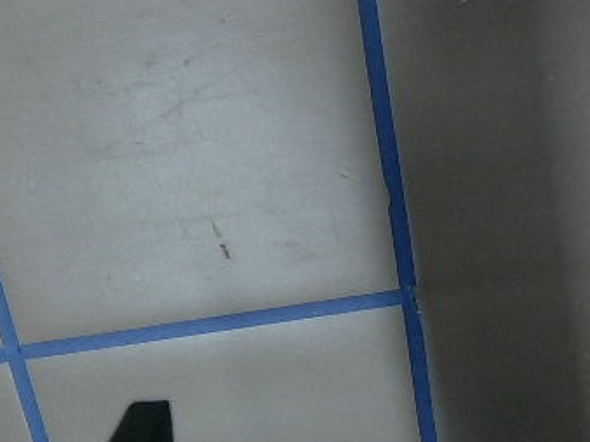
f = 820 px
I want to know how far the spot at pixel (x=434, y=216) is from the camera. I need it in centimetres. Depth: 47.8 centimetres.
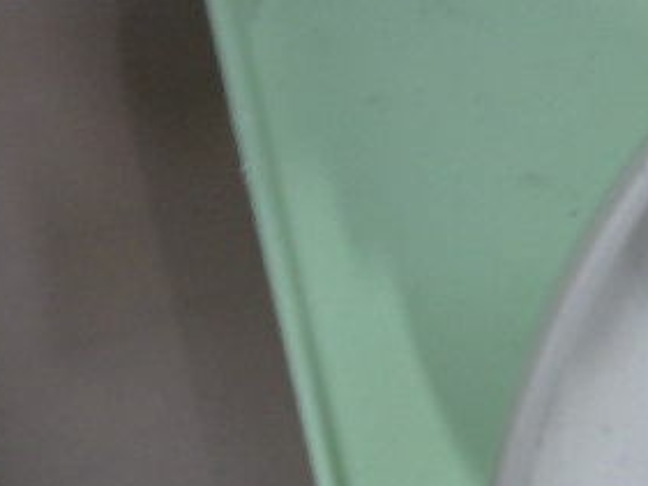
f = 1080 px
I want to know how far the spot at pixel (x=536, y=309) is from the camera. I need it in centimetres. Depth: 23.5 centimetres.
